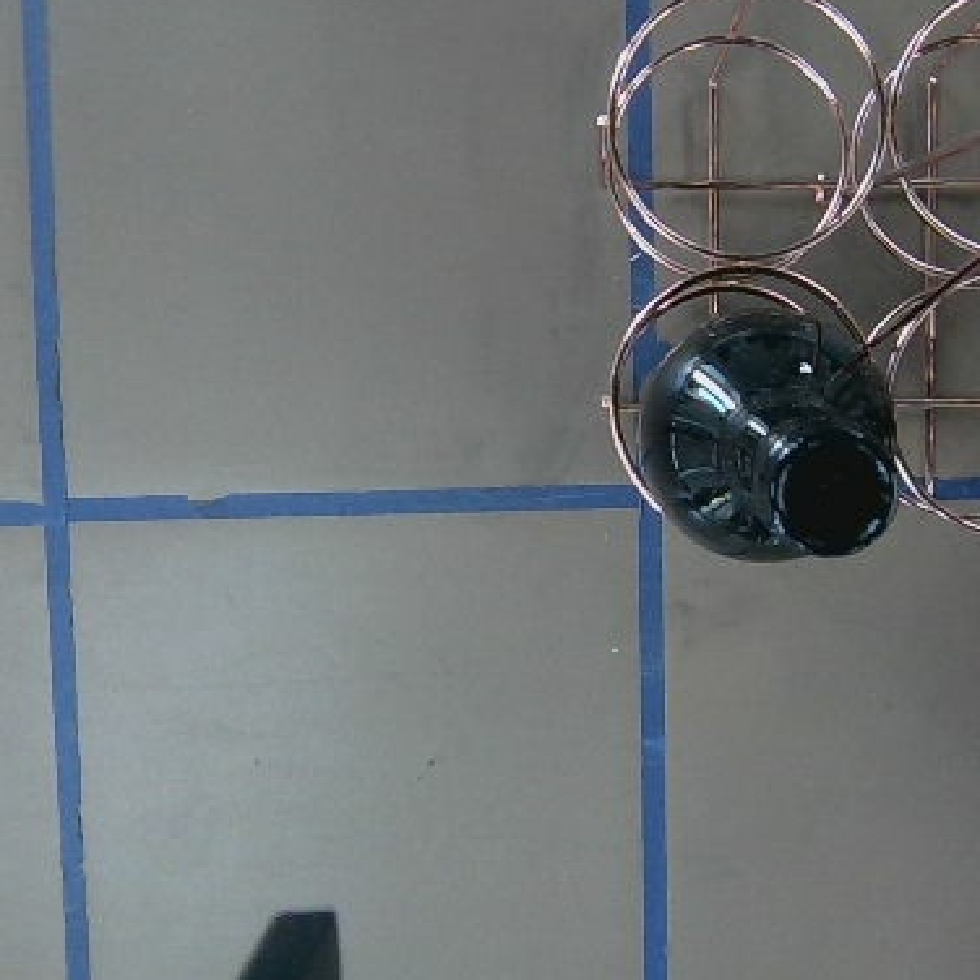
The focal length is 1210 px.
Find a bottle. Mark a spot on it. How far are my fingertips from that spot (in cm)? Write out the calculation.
Where the fingertips would meet: at (701, 930), depth ~ 16.0 cm
Bottle: at (798, 483), depth ~ 23.9 cm
Forward = object depth - fingertip depth = 23.9 - 16.0 = 7.9 cm
Right of the fingertips ~ 2.5 cm
Down from the fingertips ~ -5.9 cm
Total distance = sqrt(forward**2 + right**2 + down**2) = sqrt(7.9**2 + 2.5**2 + (-5.9)**2) = 10.2 cm
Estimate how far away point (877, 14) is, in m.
0.479
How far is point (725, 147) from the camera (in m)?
0.482
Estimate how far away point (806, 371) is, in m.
0.319
